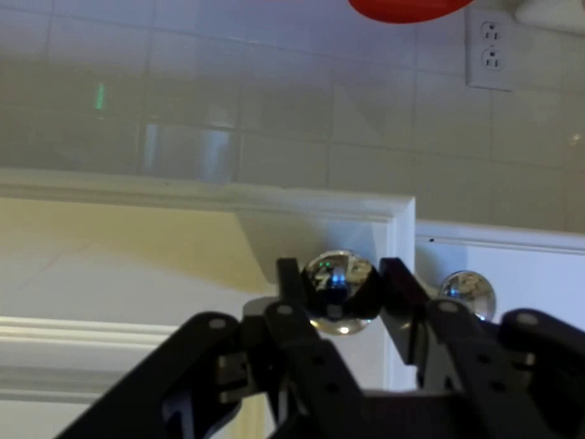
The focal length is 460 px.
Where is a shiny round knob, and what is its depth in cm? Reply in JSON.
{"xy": [466, 287], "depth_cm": 24.3}
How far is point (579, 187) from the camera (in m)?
0.660
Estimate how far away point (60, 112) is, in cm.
53.6
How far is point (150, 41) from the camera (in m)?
0.564
